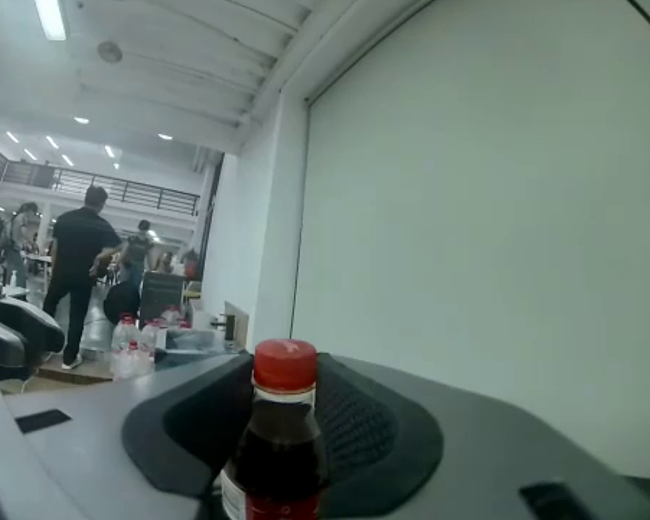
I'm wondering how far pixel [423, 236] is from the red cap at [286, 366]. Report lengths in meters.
0.733 meters

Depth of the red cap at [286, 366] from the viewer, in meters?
0.100 meters

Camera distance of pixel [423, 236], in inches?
28.7 inches

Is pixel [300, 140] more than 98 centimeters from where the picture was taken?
yes

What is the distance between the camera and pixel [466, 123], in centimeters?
60.6 centimeters

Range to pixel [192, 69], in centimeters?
126.8 centimeters

